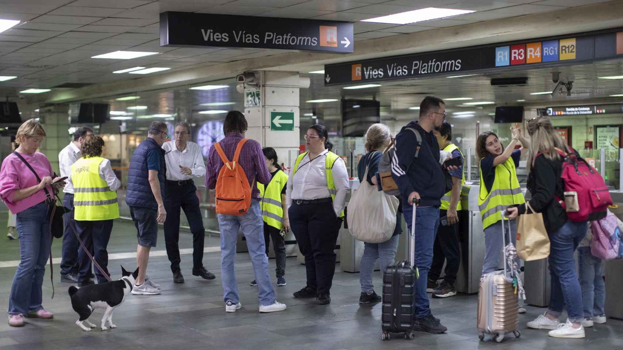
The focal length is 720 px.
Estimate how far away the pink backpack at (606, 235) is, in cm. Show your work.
Edges: (607, 210), (607, 260)
Actual span ≈ 39.4 cm
Span in the image = 260 − 210 = 50 px
Depth = focal length × actual span / span in the image = 720 × 39.4 / 50 = 567.4 cm
